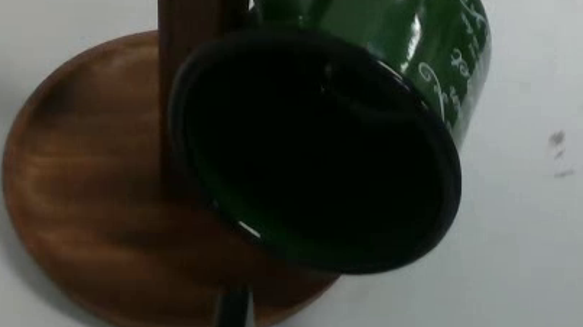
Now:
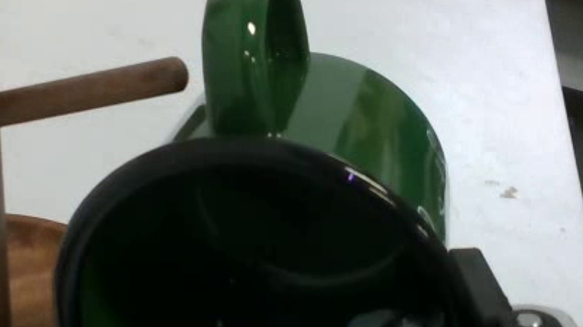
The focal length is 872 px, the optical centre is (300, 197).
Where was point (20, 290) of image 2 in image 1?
hidden
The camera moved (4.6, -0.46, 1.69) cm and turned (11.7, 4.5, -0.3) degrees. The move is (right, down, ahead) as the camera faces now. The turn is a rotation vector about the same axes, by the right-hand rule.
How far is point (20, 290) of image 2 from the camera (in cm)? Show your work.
In image 1: hidden, so can't triangulate
Estimated depth ~ 33.7 cm
